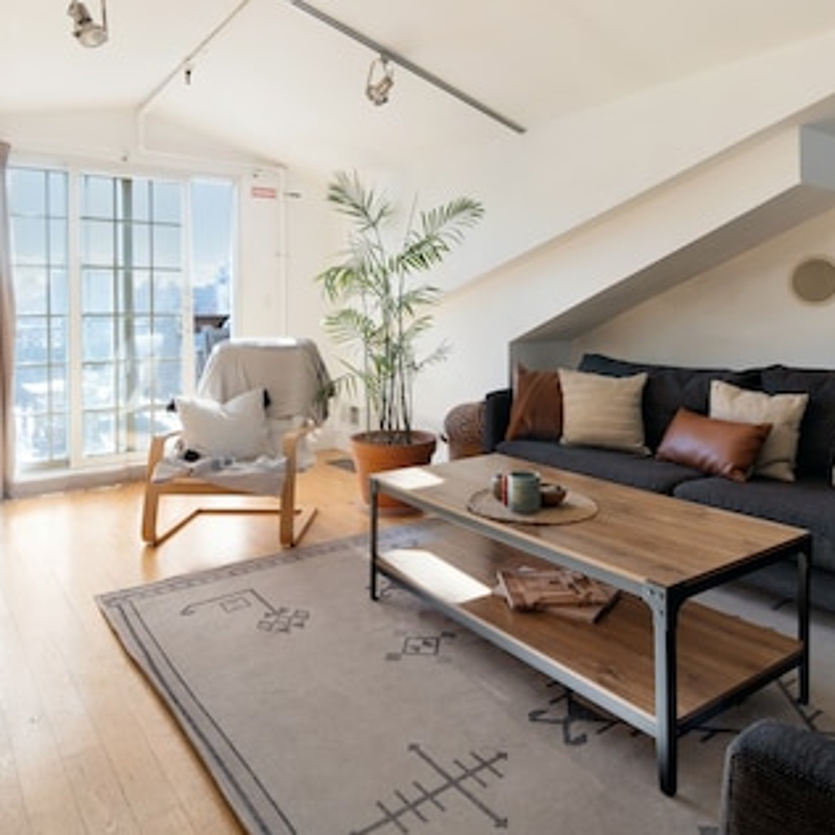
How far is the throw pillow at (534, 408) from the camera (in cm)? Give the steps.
Opposite edges: (534, 369), (534, 440)
True size ≈ 36.7 cm
Size in the image = 440 − 369 = 71 px
Focal length ≈ 680 px
Distance from the camera = focal length × true size ÷ size in the image = 680 × 36.7 ÷ 71 = 351.5 cm
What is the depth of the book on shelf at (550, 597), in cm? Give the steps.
Opposite edges: (496, 579), (618, 598)
True size ≈ 37.8 cm
Size in the image = √((618 − 496)² + (598 − 579)²) = 123 px
Distance from the camera = focal length × true size ÷ size in the image = 680 × 37.8 ÷ 123 = 209.0 cm
